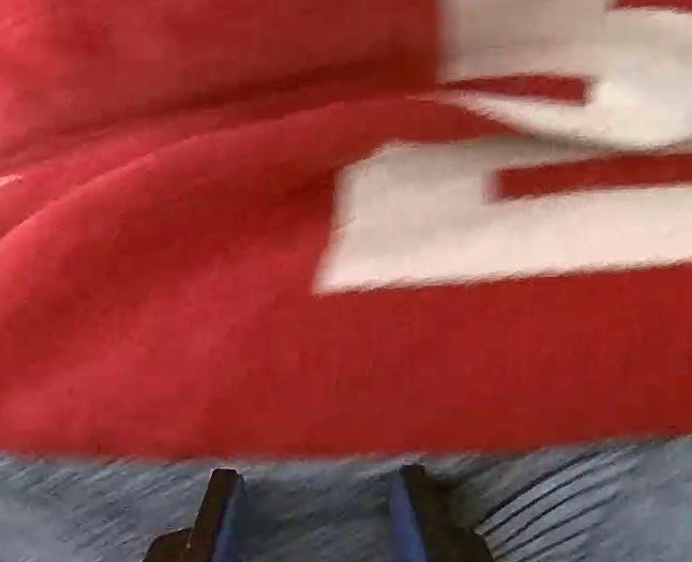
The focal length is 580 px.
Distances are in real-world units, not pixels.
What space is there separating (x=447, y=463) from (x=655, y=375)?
0.059 metres

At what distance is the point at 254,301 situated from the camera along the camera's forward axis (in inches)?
6.33

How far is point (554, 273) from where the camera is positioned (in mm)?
147

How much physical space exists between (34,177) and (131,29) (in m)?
0.096

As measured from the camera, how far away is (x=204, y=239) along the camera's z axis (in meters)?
0.169

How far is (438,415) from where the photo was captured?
135mm

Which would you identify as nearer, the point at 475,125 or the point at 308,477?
the point at 308,477

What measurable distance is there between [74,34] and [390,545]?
0.144m

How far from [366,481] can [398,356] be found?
38mm

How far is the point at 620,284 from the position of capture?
0.462 ft

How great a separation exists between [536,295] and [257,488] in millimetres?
84

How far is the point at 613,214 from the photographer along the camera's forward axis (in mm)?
151

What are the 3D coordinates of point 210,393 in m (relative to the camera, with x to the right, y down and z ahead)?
(-0.036, 0.030, 0.151)

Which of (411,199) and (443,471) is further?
(411,199)

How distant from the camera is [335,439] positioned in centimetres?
13.8

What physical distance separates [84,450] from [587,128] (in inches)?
6.90

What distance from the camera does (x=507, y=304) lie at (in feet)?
0.476

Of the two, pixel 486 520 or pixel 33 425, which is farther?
pixel 33 425

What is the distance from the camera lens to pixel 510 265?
0.150 meters

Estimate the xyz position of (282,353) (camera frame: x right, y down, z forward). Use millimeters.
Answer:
(-17, 19, 152)

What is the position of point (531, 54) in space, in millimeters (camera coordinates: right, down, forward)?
(52, -64, 149)
